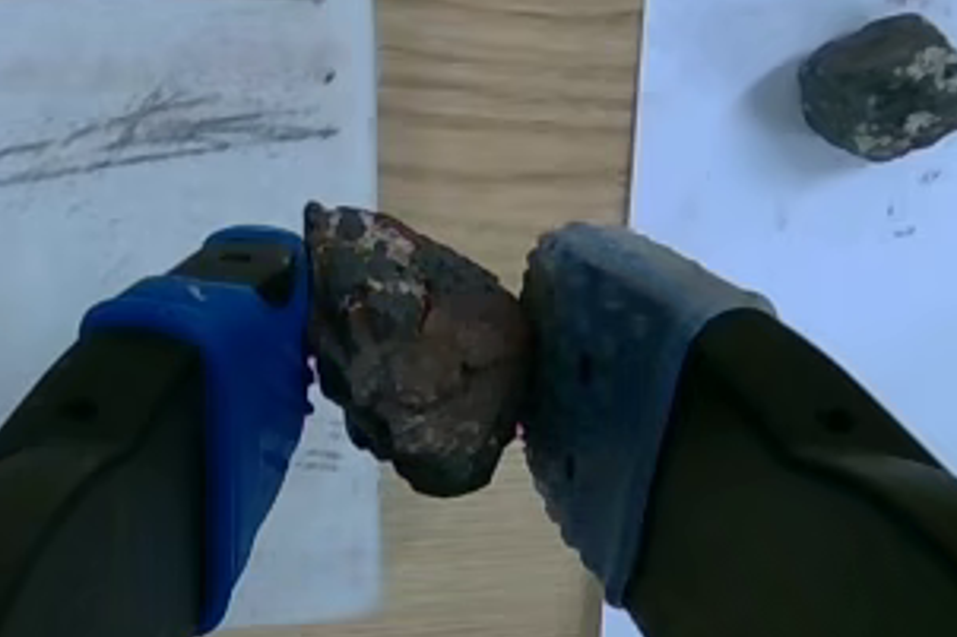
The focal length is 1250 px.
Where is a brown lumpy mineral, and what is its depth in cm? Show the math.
Pixel: (419, 375)
Edges: (416, 232), (416, 489)
Size in pixels = 489 − 232 = 257 px
Real size ≈ 2.8 cm
Depth = focal length × real size ÷ size in pixels = 1250 × 2.8 ÷ 257 = 13.6 cm
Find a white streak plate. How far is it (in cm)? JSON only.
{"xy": [150, 188], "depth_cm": 17.6}
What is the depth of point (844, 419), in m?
0.101
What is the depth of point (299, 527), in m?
0.194
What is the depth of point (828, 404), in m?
0.102
